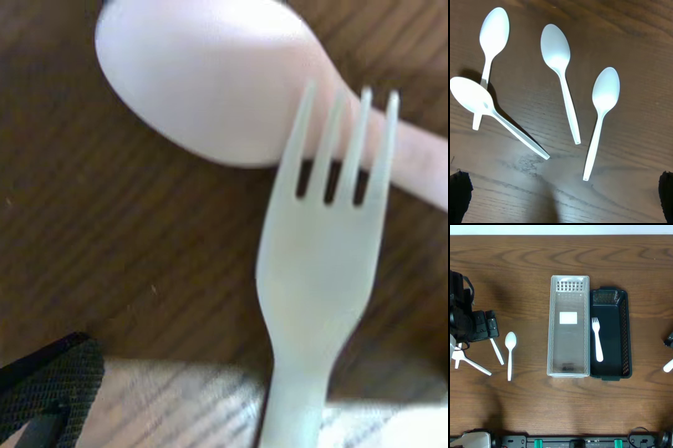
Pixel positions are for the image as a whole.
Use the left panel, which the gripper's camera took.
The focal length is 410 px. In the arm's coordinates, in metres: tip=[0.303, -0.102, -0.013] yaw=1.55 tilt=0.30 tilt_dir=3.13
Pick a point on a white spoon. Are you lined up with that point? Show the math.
White spoon: at (199, 81)
Going straight down, the gripper lands at: (276, 370)
Gap right in the image ≈ -0.016 m
Gap up in the image ≈ 0.066 m
Image right, in the arm's axes = (cos(yaw), sin(yaw)) = (cos(1.55), sin(1.55)) = (0.021, 1.000)
Image up, in the arm's axes = (-sin(yaw), cos(yaw)) = (-1.000, 0.021)
Move = gap right × image right + gap up × image up = -0.016 × (0.021, 1.000) + 0.066 × (-1.000, 0.021) = (-0.066, -0.015) m
Target = tip + move = (0.303, -0.102) + (-0.066, -0.015) = (0.237, -0.117) m
Distance to move = √((-0.066)² + (-0.015)²) = 0.068 m
Lined up (within 0.02 m)? 0.068 ≥ 0.02, so no
